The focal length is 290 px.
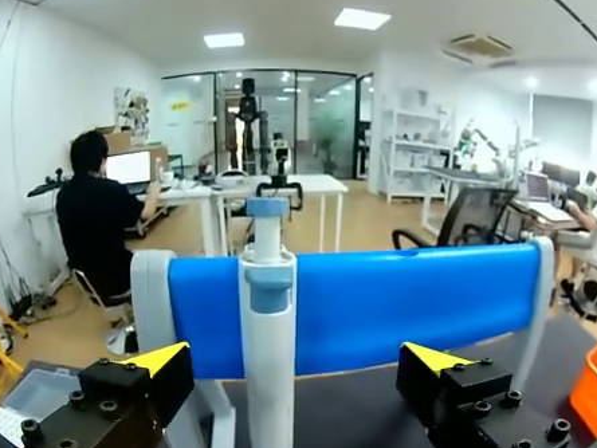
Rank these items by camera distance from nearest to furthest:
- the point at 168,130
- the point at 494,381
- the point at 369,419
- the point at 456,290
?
the point at 494,381, the point at 456,290, the point at 369,419, the point at 168,130

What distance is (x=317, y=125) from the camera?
17.944 ft

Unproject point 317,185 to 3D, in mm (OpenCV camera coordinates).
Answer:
(118, -239, 1774)

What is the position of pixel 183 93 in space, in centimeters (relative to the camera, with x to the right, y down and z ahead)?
(-227.4, -265.3, 494.4)

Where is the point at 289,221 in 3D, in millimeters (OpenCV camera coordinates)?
(-108, -23, 3332)

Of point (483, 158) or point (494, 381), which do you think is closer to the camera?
point (494, 381)

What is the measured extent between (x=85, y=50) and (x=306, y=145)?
434.5cm

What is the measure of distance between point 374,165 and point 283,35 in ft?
8.645

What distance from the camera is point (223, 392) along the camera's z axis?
0.834ft

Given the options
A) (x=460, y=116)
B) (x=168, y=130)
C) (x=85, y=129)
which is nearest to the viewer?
(x=85, y=129)

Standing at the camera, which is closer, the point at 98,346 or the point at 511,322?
the point at 511,322

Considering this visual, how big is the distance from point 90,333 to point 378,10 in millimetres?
4062

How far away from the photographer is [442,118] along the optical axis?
13.754ft

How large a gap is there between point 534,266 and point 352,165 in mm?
5834

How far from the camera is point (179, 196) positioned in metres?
1.490

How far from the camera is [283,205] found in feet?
0.391

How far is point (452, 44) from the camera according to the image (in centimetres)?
304.6

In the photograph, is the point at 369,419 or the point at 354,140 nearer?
the point at 369,419

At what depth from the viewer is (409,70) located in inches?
155.17

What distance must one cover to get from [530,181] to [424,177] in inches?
112.55

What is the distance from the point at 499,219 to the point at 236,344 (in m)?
1.471

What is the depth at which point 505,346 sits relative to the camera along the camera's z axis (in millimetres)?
393

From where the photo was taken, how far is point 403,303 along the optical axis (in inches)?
5.88
